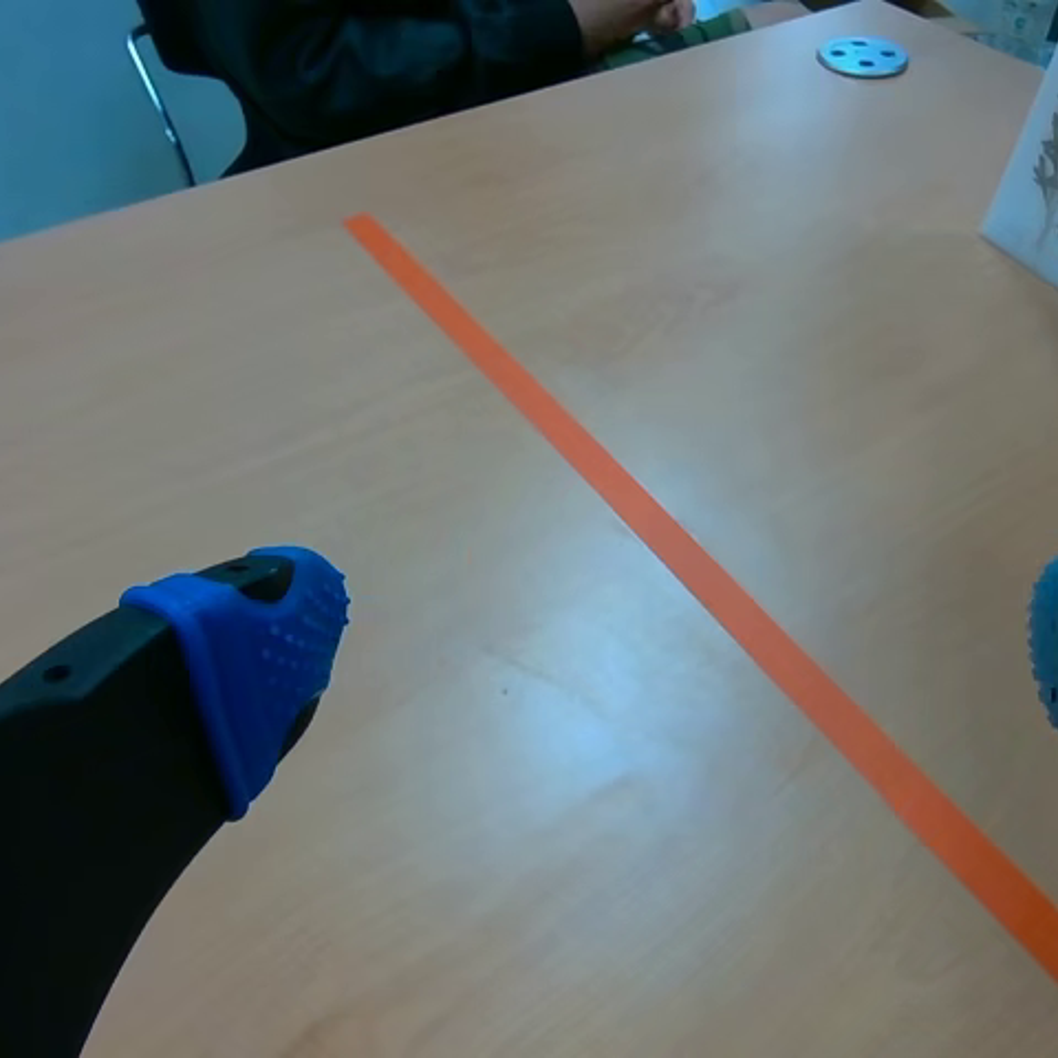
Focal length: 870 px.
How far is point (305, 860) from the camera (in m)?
0.294
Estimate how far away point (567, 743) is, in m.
0.323
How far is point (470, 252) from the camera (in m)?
0.512
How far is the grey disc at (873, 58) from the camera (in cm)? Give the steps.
Actual size ≈ 7.3 cm
Opposite edges: (818, 58), (907, 58)
Apparent size = 907 - 818 = 89 px
Distance = focal length × actual size / apparent size = 870 × 7.3 / 89 = 71.4 cm
